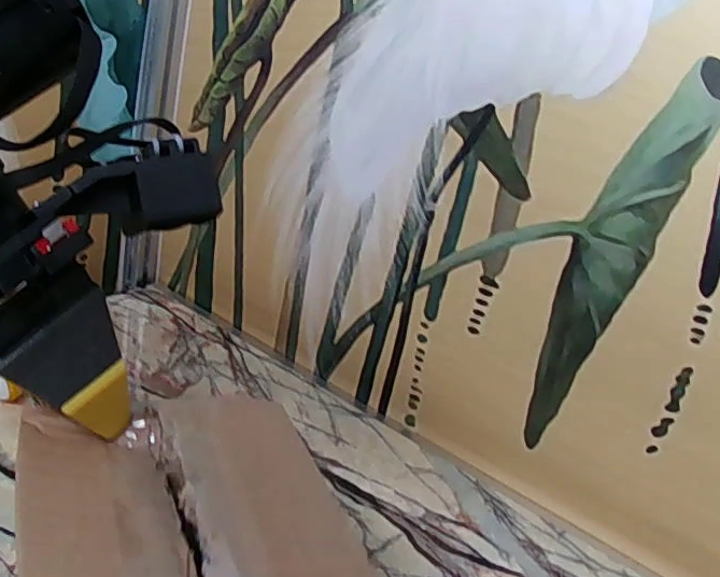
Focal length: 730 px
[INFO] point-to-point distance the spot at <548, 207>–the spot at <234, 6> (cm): 40
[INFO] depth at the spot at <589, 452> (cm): 59
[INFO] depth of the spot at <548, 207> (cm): 57
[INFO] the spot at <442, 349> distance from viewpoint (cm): 66
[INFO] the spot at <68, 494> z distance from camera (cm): 26
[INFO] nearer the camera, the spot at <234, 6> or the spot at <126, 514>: spot at <126, 514>
